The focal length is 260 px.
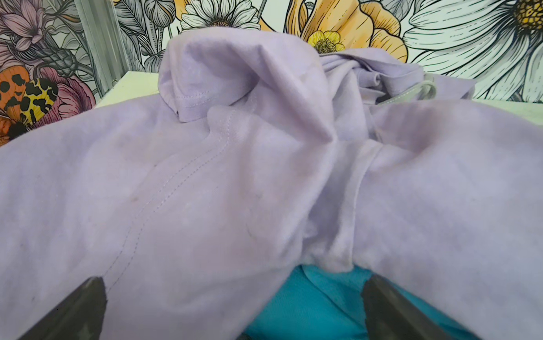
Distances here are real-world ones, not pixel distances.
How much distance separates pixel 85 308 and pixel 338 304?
105mm

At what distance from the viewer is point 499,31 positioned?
396mm

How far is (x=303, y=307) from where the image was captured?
13.5cm

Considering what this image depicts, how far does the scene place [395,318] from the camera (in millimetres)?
88

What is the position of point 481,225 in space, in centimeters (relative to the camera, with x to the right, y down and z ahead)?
(8.0, 1.9, 11.6)

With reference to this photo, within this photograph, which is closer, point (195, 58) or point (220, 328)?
point (220, 328)

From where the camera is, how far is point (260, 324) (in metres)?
0.129

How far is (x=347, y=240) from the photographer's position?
4.93 inches

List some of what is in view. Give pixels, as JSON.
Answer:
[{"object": "lilac garment", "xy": [235, 180]}]

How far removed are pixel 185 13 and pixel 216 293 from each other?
0.405 metres

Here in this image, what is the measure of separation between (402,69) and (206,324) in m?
0.235

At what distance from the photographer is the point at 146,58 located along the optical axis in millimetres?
432

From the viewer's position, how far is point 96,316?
0.283ft

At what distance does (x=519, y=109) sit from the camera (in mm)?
411

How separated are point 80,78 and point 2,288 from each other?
0.374 metres

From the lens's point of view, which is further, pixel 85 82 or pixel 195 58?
pixel 85 82

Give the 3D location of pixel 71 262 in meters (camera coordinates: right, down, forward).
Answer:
(-0.091, 0.039, 0.113)

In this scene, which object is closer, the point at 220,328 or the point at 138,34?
the point at 220,328
